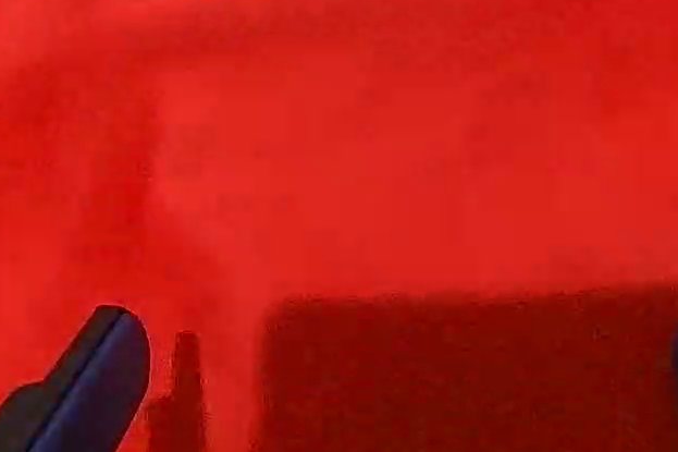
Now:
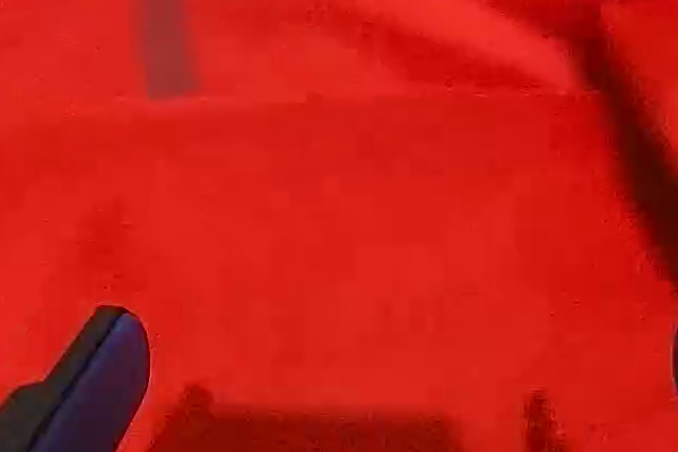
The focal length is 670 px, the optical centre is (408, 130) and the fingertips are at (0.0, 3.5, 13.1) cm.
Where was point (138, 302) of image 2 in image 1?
[170, 257]
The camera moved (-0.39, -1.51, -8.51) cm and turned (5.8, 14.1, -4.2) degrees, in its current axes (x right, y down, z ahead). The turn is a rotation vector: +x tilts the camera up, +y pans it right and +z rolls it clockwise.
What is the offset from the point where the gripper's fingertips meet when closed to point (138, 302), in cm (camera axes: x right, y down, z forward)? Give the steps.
Match in image 1: (170, 257)
Lens distortion: significant, but it mostly cancels in the depth
Without the rotation = (170, 257) rotated by (-5.8, -14.1, 4.2) degrees = (-61, 324)
Disparity in x = -61 - 138 = -199 px
Pixels from centre = -61 - 408 = -469 px
Depth = (focal length * move right - pixels from centre * move ahead) / disparity = (670 * (-0.39) - (-469) * (-8.51)) / (-199) = (-261.3 - 3991.19) / (-199) = -4252.49 / (-199) = 21.4 cm
Right of the camera ≈ -9.4 cm
Down from the camera ≈ 6.0 cm
Offset = (right, down, depth) - fingertips = (-9.4, 6.0, 21.4) - (0.0, 3.5, 13.1) = (-9.4, 2.5, 8.3) cm
Is that point where the fingertips would close? no
